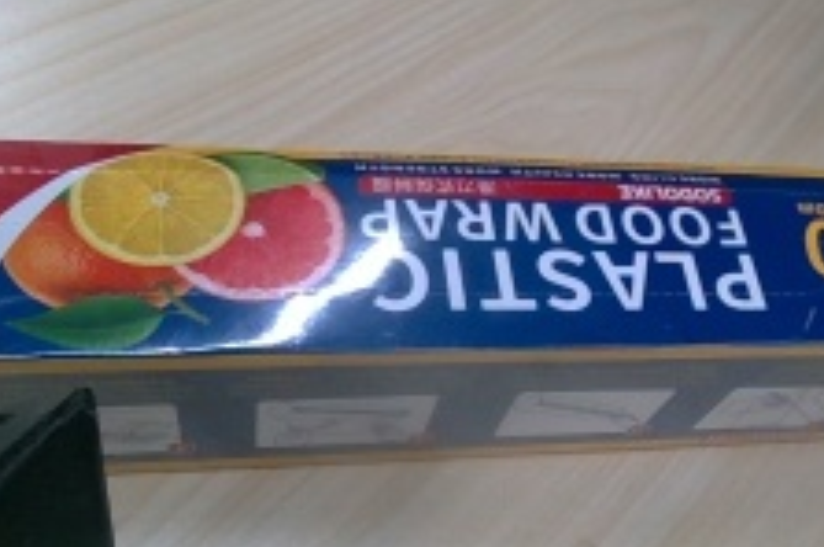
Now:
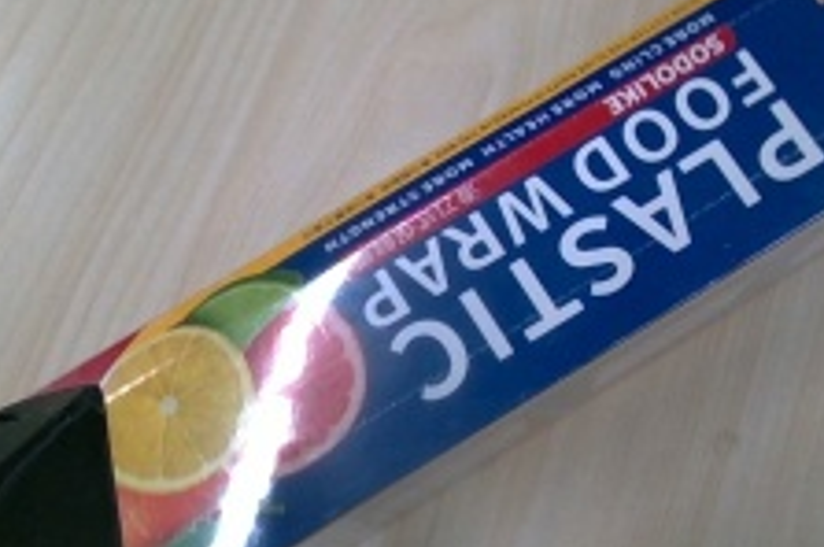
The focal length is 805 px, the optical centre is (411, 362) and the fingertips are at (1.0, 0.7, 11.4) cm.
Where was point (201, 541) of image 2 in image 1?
[119, 311]
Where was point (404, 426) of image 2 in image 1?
[348, 314]
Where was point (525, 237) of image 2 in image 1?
[515, 238]
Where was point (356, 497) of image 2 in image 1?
[282, 347]
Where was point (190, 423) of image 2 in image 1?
[169, 219]
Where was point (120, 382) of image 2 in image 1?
[127, 166]
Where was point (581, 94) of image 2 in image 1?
[603, 175]
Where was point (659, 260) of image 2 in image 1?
[611, 308]
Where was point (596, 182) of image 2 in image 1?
[588, 232]
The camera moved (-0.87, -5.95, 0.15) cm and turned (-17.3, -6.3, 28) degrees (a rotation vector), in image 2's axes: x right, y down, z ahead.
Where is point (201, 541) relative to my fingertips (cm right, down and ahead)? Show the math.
Match in image 1: (119, 311)
Lens distortion: small
Without the rotation = (119, 311) rotated by (17.3, 6.3, -28) degrees = (155, 198)
Shift in y = 198 − 541 = -343 px
Pixels from centre = 198 − 362 = -164 px
Depth = (focal length × move down − pixels from centre × move ahead) / shift = (805 × (-5.95) − (-164) × 0.15) / (-343) = (-4789.75 − (-24.6)) / (-343) = -4765.15 / (-343) = 13.9 cm
Right of the camera = (x − centre x) × depth / focal length = (201 − 411) × 13.9 / 805 = -3.6 cm
Down from the camera = (y − centre y) × depth / focal length = (541 − 362) × 13.9 / 805 = 3.1 cm
From the fingertips = (right, down, depth) − fingertips = (-3.6, 3.1, 13.9) − (1.0, 0.7, 11.4) = (-4.6, 2.4, 2.5) cm
Would closing now pinch that exact spot? no
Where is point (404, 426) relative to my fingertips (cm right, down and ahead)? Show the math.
Match in image 1: (348, 314)
Lens distortion: small
Without the rotation = (348, 314) rotated by (17.3, 6.3, -28) degrees = (356, 85)
Shift in y = 85 − 426 = -341 px
Pixels from centre = 85 − 362 = -277 px
Depth = (focal length × move down − pixels from centre × move ahead) / shift = (805 × (-5.95) − (-277) × 0.15) / (-341) = (-4789.75 − (-41.55)) / (-341) = -4748.2 / (-341) = 13.9 cm
Right of the camera = (x − centre x) × depth / focal length = (404 − 411) × 13.9 / 805 = -0.1 cm
Down from the camera = (y − centre y) × depth / focal length = (426 − 362) × 13.9 / 805 = 1.1 cm
From the fingertips = (right, down, depth) − fingertips = (-0.1, 1.1, 13.9) − (1.0, 0.7, 11.4) = (-1.1, 0.4, 2.5) cm
Would closing now pinch that exact spot? no
